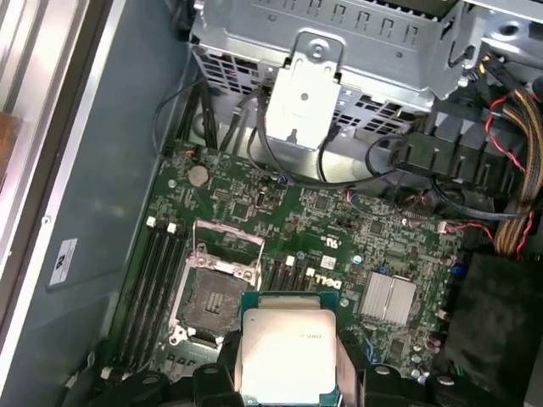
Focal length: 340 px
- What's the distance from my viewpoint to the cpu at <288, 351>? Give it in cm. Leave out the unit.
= 15
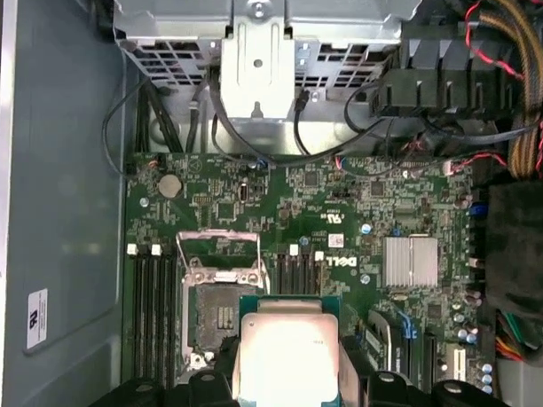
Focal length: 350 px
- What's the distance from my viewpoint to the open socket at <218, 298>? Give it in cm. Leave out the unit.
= 30
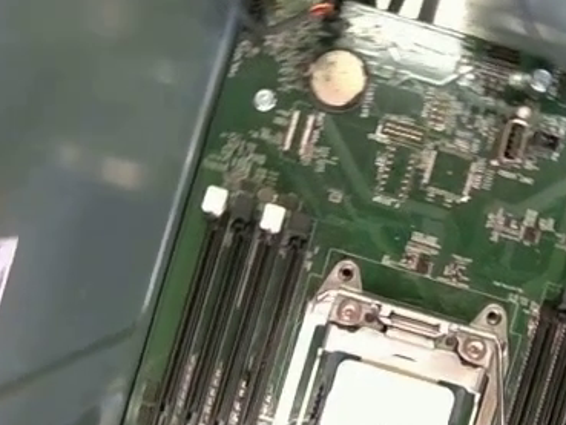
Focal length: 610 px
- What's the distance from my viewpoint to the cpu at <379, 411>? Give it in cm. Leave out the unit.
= 21
